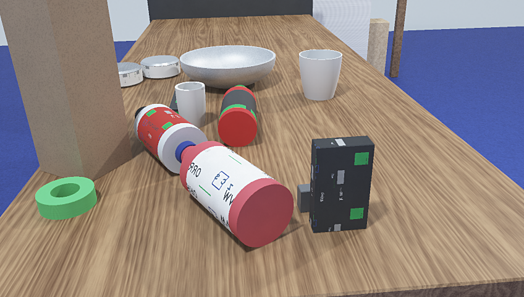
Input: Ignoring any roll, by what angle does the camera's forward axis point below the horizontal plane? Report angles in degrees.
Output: 25
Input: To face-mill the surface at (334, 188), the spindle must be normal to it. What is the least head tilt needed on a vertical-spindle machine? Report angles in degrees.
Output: 90
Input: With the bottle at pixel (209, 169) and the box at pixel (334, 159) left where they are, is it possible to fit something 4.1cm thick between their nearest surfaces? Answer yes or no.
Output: no
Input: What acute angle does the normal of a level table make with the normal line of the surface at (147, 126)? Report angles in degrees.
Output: 53
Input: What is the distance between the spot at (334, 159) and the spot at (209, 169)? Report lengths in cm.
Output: 12.9
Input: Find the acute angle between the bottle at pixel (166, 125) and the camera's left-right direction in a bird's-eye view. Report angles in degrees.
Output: 56
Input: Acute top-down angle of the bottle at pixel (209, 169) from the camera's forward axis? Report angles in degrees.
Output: 34
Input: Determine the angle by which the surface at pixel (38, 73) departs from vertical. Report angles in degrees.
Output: 0
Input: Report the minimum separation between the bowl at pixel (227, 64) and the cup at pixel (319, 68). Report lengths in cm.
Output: 6.4
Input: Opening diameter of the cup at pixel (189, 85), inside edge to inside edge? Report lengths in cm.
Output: 3.9
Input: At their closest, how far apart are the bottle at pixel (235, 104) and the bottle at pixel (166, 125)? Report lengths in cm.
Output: 3.8
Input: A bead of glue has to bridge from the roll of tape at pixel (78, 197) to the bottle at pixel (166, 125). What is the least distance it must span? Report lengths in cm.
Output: 8.4
